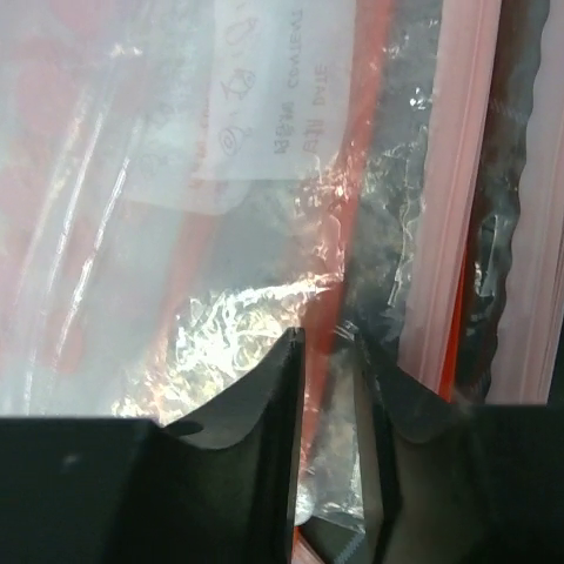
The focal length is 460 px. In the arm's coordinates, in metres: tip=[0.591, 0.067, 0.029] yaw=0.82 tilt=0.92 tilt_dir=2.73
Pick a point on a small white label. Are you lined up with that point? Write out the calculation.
Small white label: at (282, 67)
Going straight down, the gripper lands at: (329, 340)
Offset right in the image ≈ -0.011 m
Offset up in the image ≈ 0.085 m
Image right, in the arm's axes = (cos(yaw), sin(yaw)) = (cos(0.82), sin(0.82)) = (0.682, 0.731)
Image up, in the arm's axes = (-sin(yaw), cos(yaw)) = (-0.731, 0.682)
Move = offset right * image right + offset up * image up = -0.011 * (0.682, 0.731) + 0.085 * (-0.731, 0.682) = (-0.070, 0.050) m
Target = tip + move = (0.591, 0.067) + (-0.070, 0.050) = (0.521, 0.117) m
Distance to move = sqrt((-0.070)^2 + 0.050^2) = 0.086 m
Lined up (within 0.02 m)? 0.086 >= 0.02, so no
